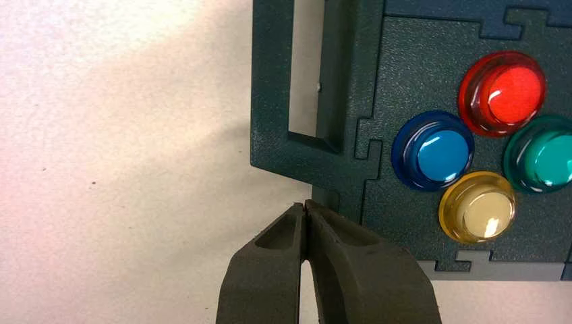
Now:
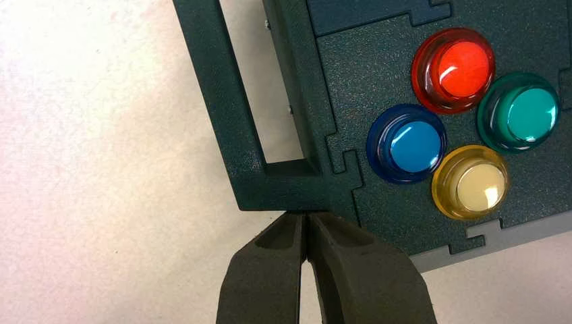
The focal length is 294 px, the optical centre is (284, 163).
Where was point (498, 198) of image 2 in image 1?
moved
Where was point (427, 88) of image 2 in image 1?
moved
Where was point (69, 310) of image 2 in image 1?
[176, 195]
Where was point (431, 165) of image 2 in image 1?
moved
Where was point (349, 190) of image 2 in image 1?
moved
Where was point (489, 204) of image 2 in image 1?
moved
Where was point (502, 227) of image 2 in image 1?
moved
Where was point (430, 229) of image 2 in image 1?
moved
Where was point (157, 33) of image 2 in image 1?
out of view
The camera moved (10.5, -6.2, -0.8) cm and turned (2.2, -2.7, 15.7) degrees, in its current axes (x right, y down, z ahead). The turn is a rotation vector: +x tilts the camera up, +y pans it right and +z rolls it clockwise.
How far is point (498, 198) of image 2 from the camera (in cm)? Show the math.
Match in image 1: it moved, so can't triangulate
Estimated depth ≈ 11.5 cm
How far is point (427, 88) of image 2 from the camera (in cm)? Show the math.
Match in image 1: it moved, so can't triangulate
Estimated depth ≈ 10.9 cm
